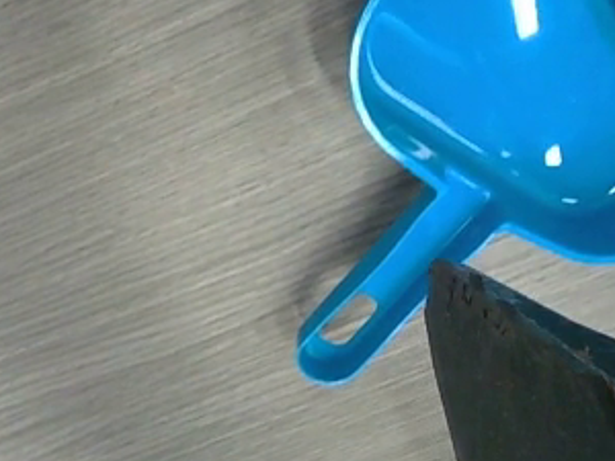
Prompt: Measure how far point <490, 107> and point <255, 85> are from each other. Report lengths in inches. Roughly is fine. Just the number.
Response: 3

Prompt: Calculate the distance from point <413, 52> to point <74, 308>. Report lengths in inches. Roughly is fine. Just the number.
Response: 5

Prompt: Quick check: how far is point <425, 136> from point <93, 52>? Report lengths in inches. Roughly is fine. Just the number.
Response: 4

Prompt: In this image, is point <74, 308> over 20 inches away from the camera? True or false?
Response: false

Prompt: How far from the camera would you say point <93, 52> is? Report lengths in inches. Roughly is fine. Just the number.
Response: 8

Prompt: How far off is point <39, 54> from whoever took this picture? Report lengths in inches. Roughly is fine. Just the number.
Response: 8

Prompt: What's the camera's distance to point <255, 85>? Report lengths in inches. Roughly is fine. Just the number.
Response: 9

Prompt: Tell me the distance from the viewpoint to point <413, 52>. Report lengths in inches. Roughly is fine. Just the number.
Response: 9

